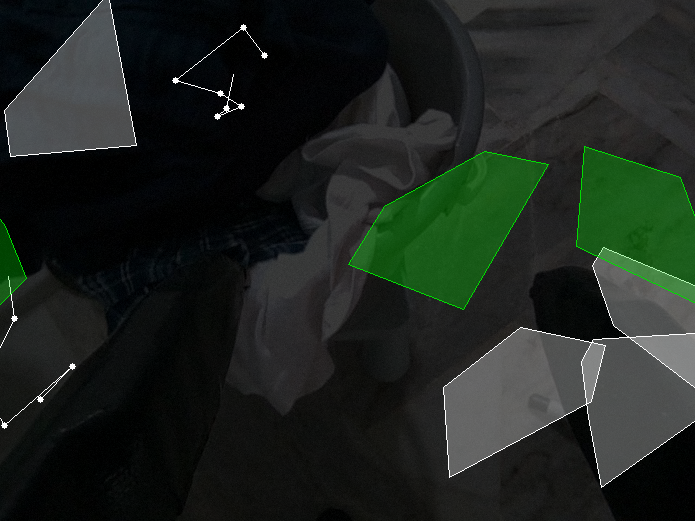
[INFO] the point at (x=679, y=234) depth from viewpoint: 86.8 centimetres
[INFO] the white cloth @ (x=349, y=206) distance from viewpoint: 24.5 centimetres
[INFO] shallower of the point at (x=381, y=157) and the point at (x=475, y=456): the point at (x=381, y=157)
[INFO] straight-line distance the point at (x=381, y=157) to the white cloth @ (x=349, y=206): 3.8 centimetres
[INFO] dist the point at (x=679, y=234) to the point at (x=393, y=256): 87.5 centimetres
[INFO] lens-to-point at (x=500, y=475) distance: 71.4 centimetres
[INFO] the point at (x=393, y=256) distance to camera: 26.7 centimetres
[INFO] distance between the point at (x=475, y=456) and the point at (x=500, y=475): 4.8 centimetres
